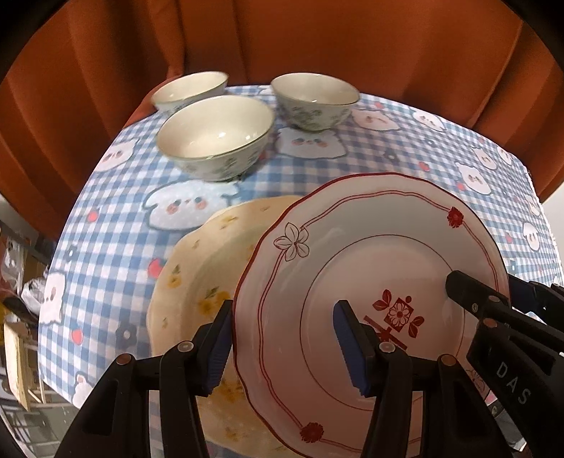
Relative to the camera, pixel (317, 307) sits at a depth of 0.12 metres.
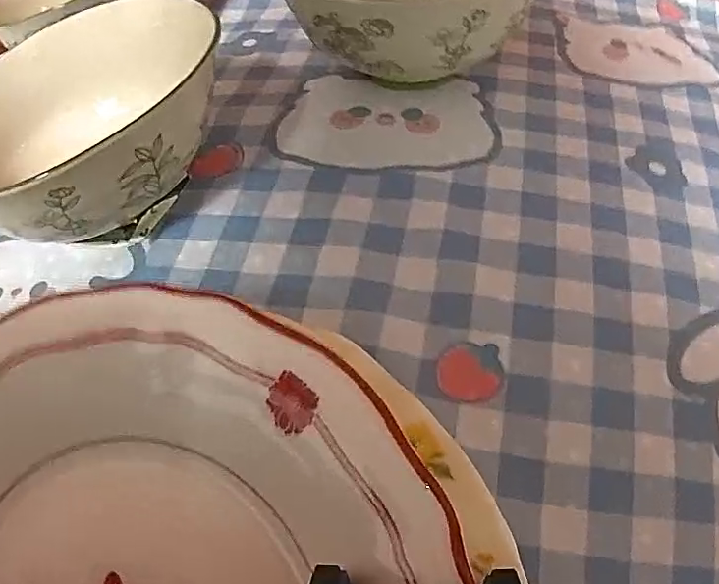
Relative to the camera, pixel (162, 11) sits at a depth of 0.23 metres.
